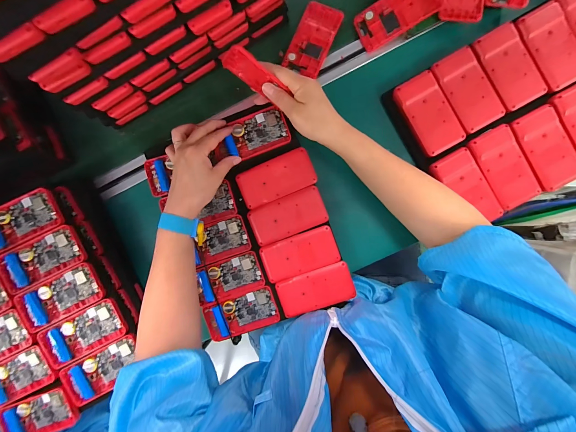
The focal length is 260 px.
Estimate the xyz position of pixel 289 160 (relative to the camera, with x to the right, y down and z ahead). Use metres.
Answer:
(0.002, -0.089, 0.417)

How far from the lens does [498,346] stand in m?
0.21

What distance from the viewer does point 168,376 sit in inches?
12.10

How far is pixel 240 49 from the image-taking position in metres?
0.32

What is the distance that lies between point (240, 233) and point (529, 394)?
1.193 ft

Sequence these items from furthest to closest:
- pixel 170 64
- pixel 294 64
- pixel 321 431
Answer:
pixel 294 64, pixel 170 64, pixel 321 431

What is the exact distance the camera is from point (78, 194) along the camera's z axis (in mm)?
434

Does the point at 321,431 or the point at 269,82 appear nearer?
the point at 321,431

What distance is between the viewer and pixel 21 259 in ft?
1.28

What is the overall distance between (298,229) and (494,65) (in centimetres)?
38.2

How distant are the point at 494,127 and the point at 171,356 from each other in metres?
0.55

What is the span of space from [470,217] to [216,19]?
42.3cm

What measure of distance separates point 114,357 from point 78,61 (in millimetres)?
408

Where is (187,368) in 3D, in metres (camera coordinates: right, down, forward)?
(-0.117, 0.177, 0.306)

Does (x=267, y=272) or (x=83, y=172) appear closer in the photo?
(x=267, y=272)

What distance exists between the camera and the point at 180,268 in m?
0.36

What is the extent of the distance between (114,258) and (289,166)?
326 millimetres

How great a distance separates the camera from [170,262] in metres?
0.35

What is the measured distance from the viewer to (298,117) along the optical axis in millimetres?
347

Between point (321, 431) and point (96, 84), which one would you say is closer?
point (321, 431)

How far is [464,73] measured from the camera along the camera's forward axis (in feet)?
1.28

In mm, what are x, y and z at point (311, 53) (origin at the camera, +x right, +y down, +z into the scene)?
(38, -264, 425)

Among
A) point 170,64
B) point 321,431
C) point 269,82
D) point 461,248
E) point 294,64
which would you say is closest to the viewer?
point 321,431
